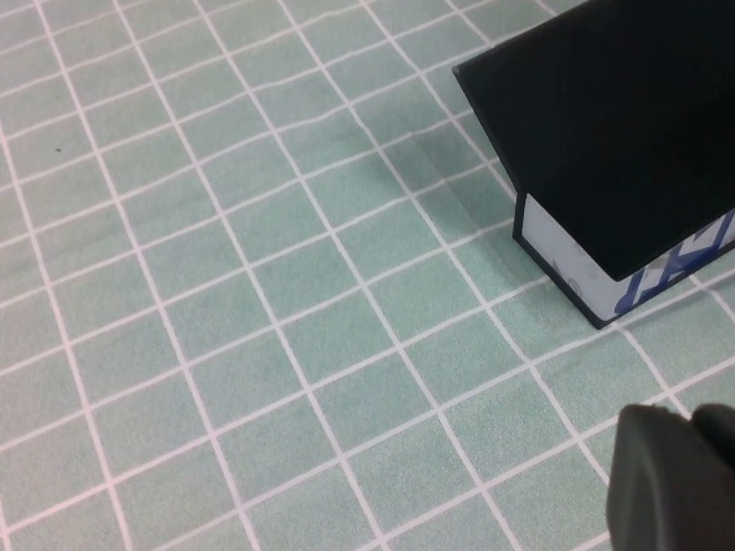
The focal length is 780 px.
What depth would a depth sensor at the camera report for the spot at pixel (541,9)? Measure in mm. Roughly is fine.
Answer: 480
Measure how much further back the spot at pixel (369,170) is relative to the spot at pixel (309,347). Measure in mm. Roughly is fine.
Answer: 58
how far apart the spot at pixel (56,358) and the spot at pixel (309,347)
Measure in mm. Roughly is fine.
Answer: 123
